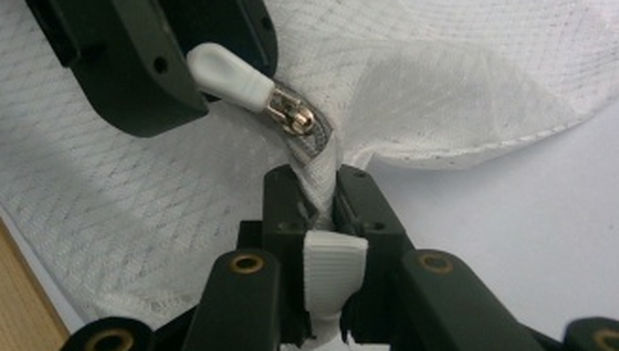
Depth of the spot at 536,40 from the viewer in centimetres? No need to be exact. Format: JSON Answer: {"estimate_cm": 21}
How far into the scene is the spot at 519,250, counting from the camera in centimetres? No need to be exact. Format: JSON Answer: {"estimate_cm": 17}
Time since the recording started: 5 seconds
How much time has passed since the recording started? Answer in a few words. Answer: 5 seconds
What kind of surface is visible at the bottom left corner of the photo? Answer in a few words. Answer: A light brown, wood-like surface
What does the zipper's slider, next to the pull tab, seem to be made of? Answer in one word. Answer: Metal
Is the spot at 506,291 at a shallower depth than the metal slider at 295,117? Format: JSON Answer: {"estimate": false}
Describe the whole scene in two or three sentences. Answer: Black gripper jaws are pinching the end of a zipper on a piece of white mesh fabric. Another black gripper part is at the upper left, beside the zipper's white pull tab. The fabric is spread over a pale surface, with a bit of light brown showing at the lower left.
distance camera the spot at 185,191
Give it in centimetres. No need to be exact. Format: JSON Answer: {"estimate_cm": 14}
